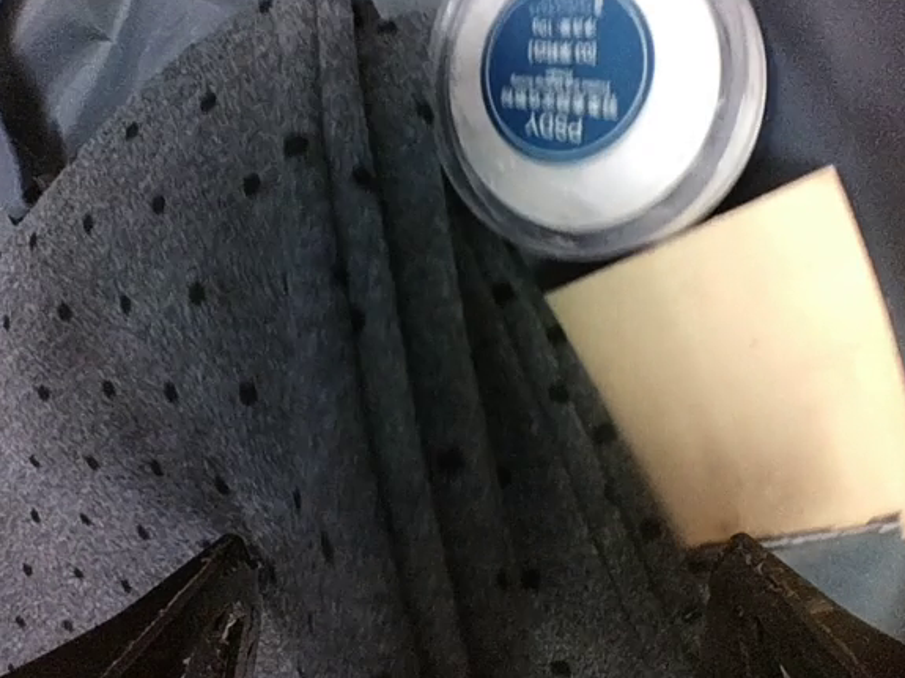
Is the grey dotted cloth at (191, 376) more than 10 cm from the gripper's fingertips in a straight line? (yes/no)
No.
Keeping the grey dotted cloth at (191, 376) where it is, which way must the beige card be moved to reach it, right or left?
Left.
